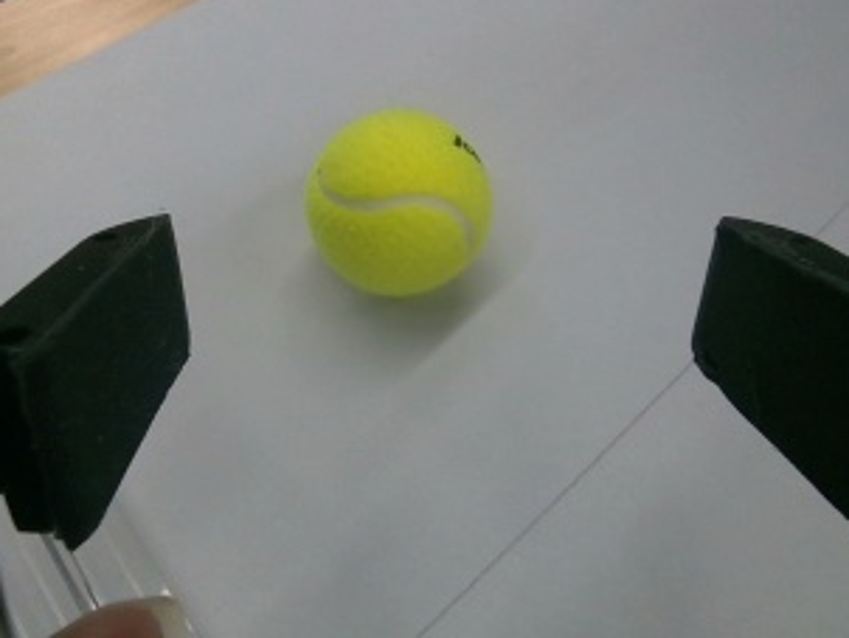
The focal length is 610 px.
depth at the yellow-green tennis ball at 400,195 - 19.0 cm
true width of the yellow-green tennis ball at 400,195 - 6.1 cm
